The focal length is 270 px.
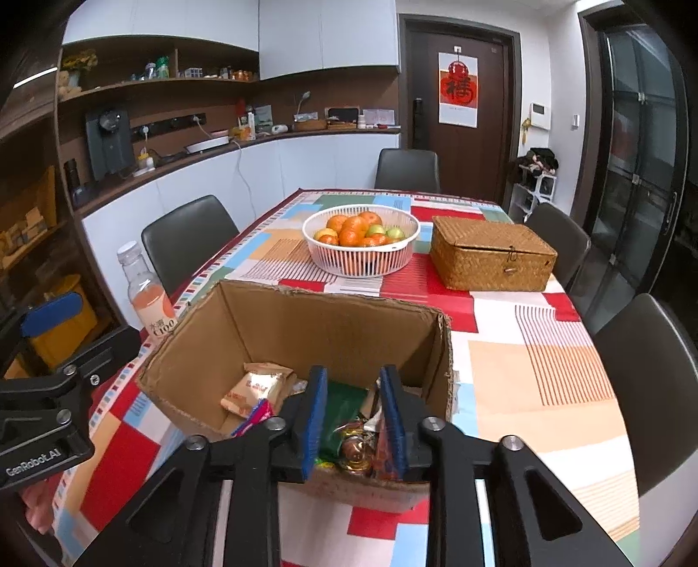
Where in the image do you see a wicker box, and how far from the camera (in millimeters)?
(491, 253), 439 millimeters

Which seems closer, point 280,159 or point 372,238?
point 372,238

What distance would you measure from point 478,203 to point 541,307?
2.238ft

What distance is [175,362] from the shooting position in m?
0.206

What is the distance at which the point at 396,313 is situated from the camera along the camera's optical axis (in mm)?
230

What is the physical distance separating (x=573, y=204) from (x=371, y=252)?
1.762 meters

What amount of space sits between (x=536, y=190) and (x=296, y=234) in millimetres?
1822

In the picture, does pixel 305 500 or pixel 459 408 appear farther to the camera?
pixel 459 408

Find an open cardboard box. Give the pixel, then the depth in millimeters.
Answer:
(306, 323), 267 millimeters

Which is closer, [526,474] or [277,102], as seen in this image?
[526,474]

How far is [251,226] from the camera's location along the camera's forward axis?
0.791 m

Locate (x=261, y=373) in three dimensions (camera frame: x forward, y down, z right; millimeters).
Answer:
(298, 86, -108)

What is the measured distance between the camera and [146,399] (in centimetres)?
29.9

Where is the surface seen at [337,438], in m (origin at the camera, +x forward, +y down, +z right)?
(0.244, 0.138, -0.016)

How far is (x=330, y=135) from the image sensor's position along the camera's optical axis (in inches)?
64.99

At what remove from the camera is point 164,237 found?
700mm

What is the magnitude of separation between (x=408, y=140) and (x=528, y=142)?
1.026m

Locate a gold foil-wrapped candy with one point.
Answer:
[356, 449]

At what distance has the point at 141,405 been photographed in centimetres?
29.0

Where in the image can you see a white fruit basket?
[360,242]

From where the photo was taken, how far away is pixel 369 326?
9.71 inches
